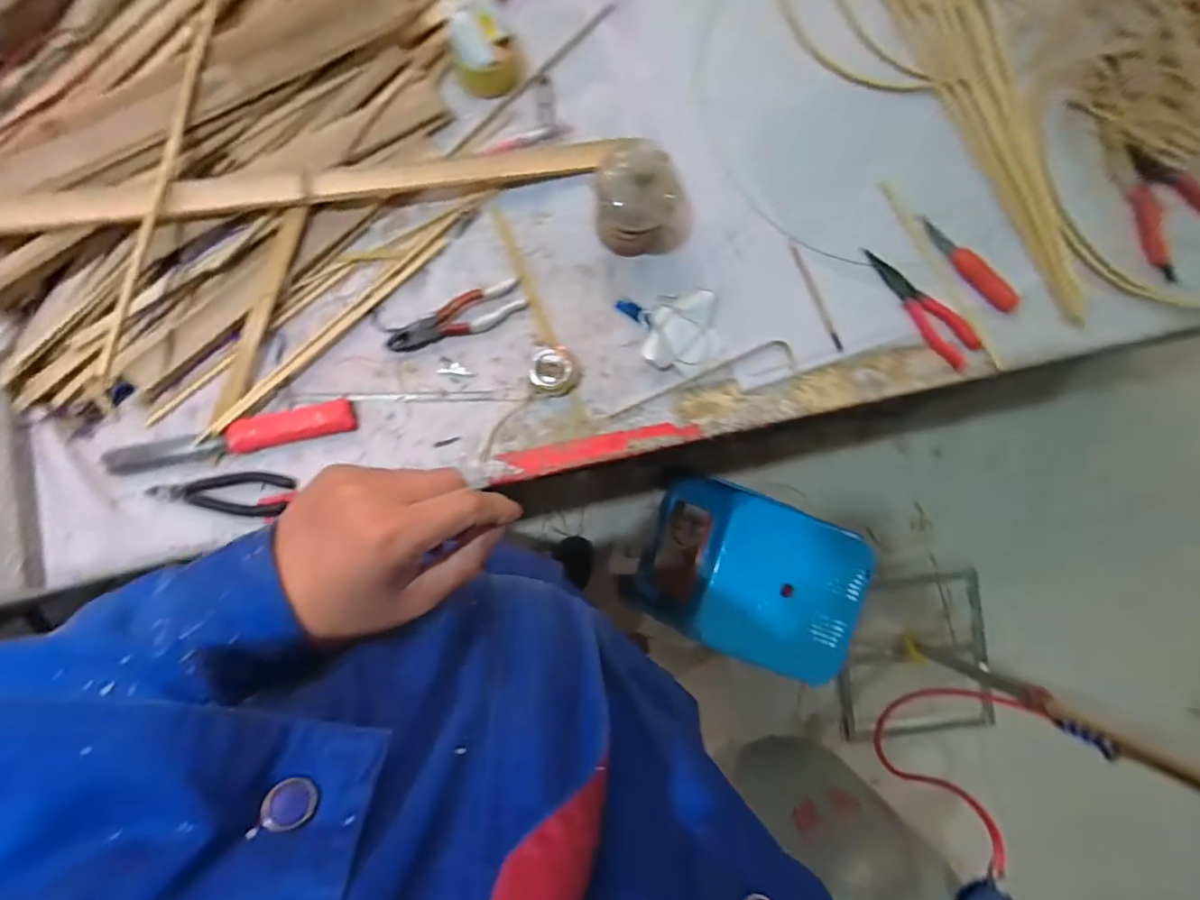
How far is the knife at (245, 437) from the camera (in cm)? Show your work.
Edges: (104, 466), (356, 411)
True size across the view ≈ 30.0 cm
Size in pixels = sqrt((356 - 104)^2 + (466 - 411)^2) = 258 px
Focal length ≈ 550 px
Depth = focal length * true size / size in pixels = 550 * 30.0 / 258 = 64.0 cm
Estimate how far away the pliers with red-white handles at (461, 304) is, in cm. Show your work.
Edges: (390, 350), (523, 297)
True size across the view ≈ 17.5 cm
Size in pixels = sqrt((523 - 390)^2 + (350 - 297)^2) = 143 px
Depth = focal length * true size / size in pixels = 550 * 17.5 / 143 = 67.3 cm
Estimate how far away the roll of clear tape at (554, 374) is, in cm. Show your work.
Edges: (528, 371), (580, 371)
True size across the view ≈ 6.3 cm
Size in pixels = 580 - 528 = 52 px
Depth = focal length * true size / size in pixels = 550 * 6.3 / 52 = 66.6 cm
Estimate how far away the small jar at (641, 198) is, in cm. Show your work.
Edges: (640, 139), (640, 256)
True size across the view ≈ 13.7 cm
Size in pixels = 256 - 139 = 117 px
Depth = focal length * true size / size in pixels = 550 * 13.7 / 117 = 64.4 cm
